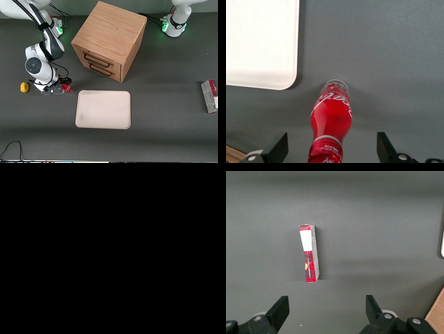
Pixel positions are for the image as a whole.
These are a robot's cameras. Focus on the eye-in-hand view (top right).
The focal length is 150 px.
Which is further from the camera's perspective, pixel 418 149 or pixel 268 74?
pixel 418 149

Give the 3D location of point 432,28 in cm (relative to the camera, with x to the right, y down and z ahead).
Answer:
(17.1, -9.4, 26.0)

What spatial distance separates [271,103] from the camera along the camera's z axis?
11.86 inches

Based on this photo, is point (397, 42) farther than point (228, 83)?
No

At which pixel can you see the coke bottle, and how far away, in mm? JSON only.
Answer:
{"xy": [329, 126], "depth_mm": 147}

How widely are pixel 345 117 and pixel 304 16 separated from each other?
18.9 centimetres

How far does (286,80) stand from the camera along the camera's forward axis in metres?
0.29

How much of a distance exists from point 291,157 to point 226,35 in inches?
10.60

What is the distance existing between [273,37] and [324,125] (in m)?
0.20

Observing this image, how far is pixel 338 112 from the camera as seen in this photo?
169 millimetres

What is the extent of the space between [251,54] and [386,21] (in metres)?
0.25

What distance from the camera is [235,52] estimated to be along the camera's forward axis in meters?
0.28

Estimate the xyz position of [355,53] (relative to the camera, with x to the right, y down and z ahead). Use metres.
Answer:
(0.037, -0.050, 0.275)

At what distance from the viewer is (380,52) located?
0.27 meters

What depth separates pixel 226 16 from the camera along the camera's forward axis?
0.27 meters

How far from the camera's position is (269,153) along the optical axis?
0.11 metres

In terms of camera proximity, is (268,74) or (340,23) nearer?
(340,23)

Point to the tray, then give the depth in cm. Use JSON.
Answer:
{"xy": [255, 35], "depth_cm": 27.1}

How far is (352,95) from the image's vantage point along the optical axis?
0.29m
